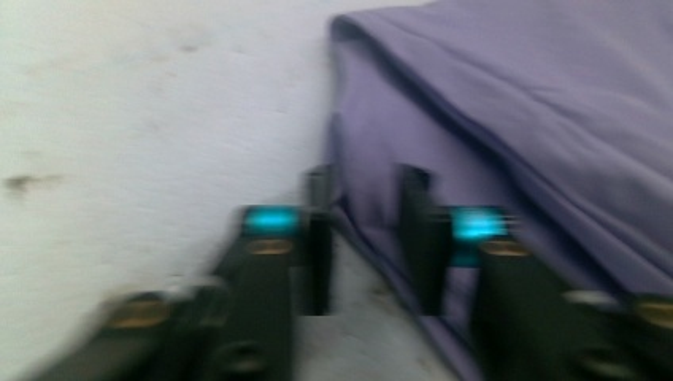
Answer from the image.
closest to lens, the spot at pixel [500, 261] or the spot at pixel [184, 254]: the spot at pixel [500, 261]
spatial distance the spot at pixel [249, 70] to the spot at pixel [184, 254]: 78mm
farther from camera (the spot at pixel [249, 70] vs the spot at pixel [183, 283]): the spot at pixel [249, 70]
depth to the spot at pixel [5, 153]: 109mm
